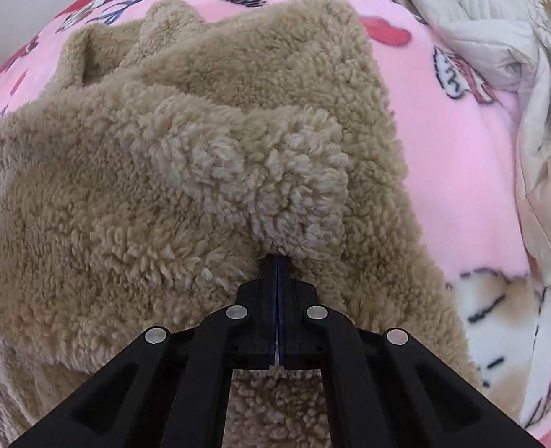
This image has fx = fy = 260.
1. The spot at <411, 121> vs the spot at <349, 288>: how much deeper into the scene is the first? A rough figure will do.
~0.06 m
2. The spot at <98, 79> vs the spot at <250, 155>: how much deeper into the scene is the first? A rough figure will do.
~0.13 m
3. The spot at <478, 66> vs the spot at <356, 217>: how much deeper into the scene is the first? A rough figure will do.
~0.07 m
